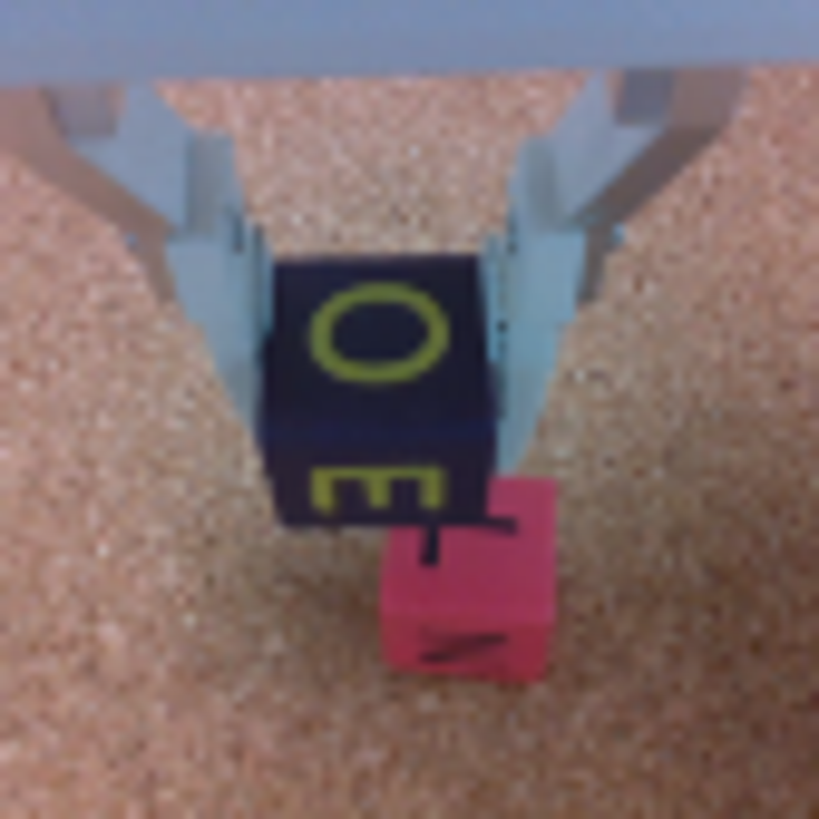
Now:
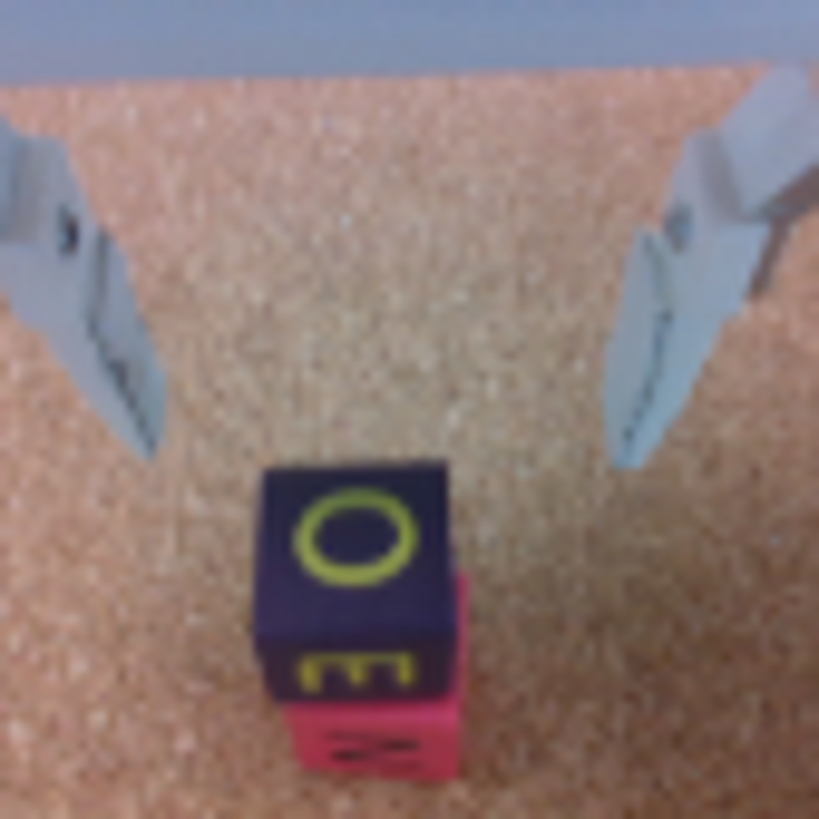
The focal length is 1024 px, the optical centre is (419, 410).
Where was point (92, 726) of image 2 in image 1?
[184, 628]
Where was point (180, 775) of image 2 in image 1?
[269, 672]
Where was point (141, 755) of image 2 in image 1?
[233, 655]
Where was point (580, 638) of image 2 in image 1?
[658, 550]
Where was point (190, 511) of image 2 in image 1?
hidden
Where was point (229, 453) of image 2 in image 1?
hidden
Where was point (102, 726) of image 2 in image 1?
[193, 628]
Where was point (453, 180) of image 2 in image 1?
[520, 109]
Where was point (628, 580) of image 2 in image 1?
[705, 494]
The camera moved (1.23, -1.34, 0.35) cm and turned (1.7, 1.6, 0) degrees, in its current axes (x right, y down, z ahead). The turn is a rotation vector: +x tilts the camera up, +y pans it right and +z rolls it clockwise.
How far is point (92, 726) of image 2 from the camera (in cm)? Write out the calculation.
In image 1: (184, 628)
Lens distortion: small
Without the rotation = (184, 628) rotated by (-1.7, -1.6, 0) degrees = (152, 662)
Disparity in y = 662 - 726 = -64 px
Pixels from centre = 662 - 410 = 252 px
Depth = (focal length × move down - pixels from centre × move ahead) / disparity = (1024 × (-1.34) - 252 × 0.35) / (-64) = (-1372.16 - 88.2) / (-64) = -1460.36 / (-64) = 22.8 cm
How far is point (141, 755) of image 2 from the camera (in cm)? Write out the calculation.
In image 1: (233, 655)
Lens distortion: small
Without the rotation = (233, 655) rotated by (-1.7, -1.6, 0) degrees = (202, 689)
Disparity in y = 689 - 755 = -66 px
Pixels from centre = 689 - 410 = 279 px
Depth = (focal length × move down - pixels from centre × move ahead) / disparity = (1024 × (-1.34) - 279 × 0.35) / (-66) = (-1372.16 - 97.65) / (-66) = -1469.81 / (-66) = 22.3 cm
